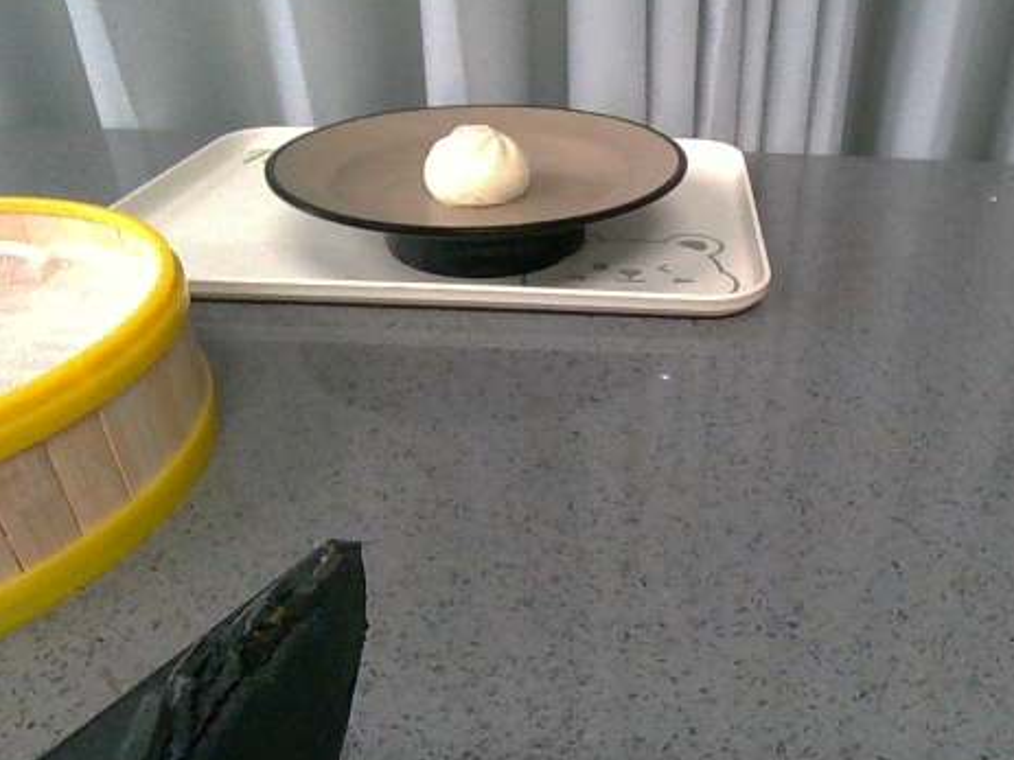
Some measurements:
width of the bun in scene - 2.2 in
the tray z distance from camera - 18.4 in
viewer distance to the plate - 20.4 in
